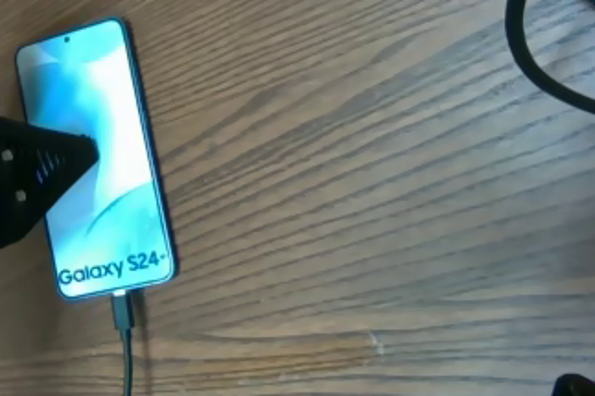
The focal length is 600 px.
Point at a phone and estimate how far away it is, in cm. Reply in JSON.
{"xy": [109, 234], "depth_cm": 36.4}
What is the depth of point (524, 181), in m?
0.25
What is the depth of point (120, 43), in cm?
35.1
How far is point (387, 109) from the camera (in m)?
0.28
